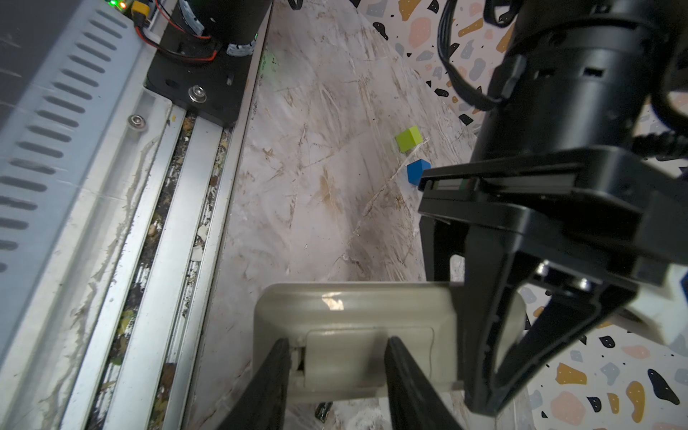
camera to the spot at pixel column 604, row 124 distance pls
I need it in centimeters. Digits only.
8.9

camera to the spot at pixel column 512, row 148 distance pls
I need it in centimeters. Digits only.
10.3

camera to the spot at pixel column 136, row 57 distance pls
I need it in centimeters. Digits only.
19.2

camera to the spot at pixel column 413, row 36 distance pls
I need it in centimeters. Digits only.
56.2

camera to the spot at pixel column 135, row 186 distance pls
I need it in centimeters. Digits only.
17.3

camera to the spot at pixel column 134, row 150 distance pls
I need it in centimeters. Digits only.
17.7

